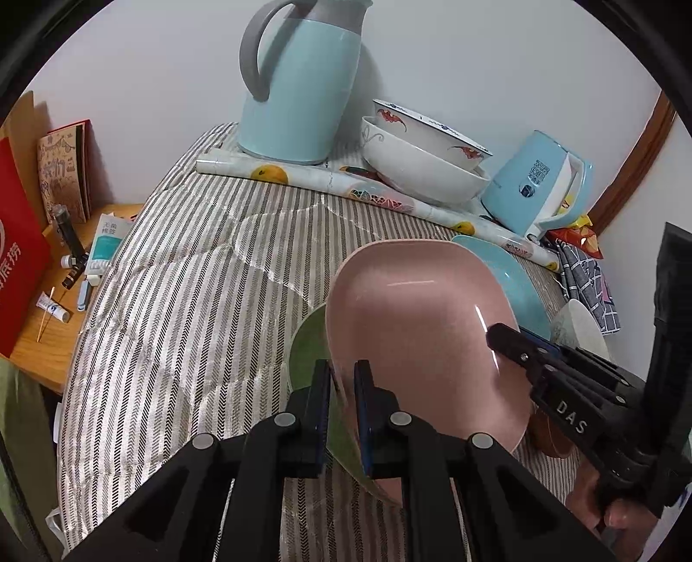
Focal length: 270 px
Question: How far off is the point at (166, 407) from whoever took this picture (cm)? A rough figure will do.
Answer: approx. 12 centimeters

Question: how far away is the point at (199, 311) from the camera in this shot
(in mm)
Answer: approx. 160 millimeters

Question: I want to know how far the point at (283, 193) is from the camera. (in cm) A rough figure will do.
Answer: approx. 26 centimeters

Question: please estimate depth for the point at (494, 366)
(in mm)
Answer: approx. 164 millimeters

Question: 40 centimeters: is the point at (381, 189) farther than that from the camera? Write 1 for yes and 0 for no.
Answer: 0

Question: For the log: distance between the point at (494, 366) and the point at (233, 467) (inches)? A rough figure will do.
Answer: approx. 7 inches

